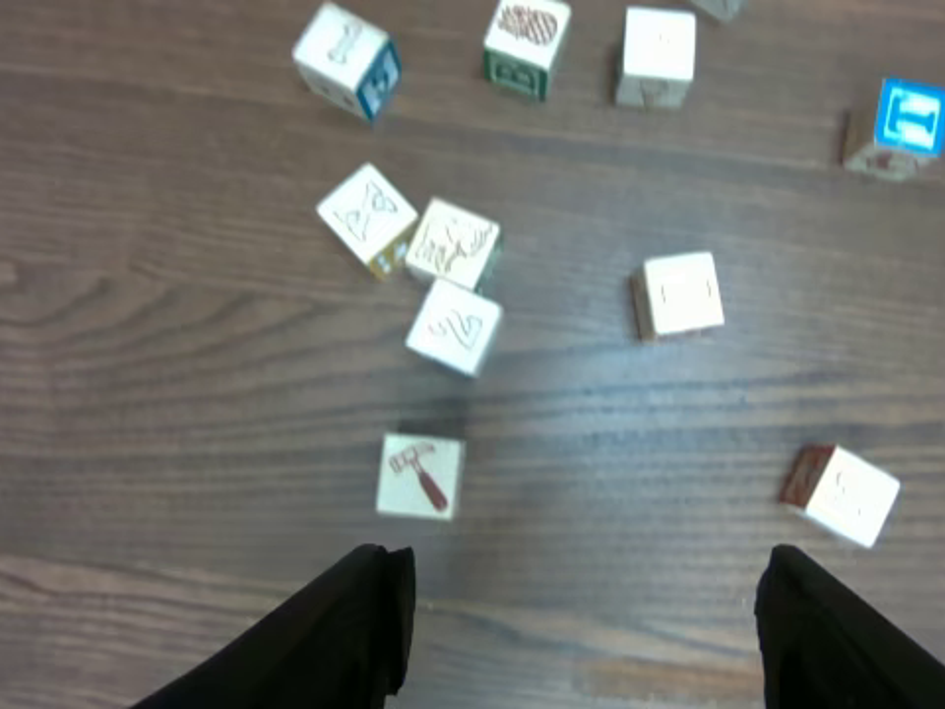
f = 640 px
Input: Listing them left to right as the camera sees them, which should I name first, the hammer-print cube seen at (418, 475) or the brown-sided cube seen at (841, 491)? Return JSON.
Output: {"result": "the hammer-print cube"}
Input: If someone said the brown-sided cube seen at (841, 491) is to the right of the hammer-print cube seen at (418, 475) in this photo, would they be wrong? Return JSON.
Output: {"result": "no"}
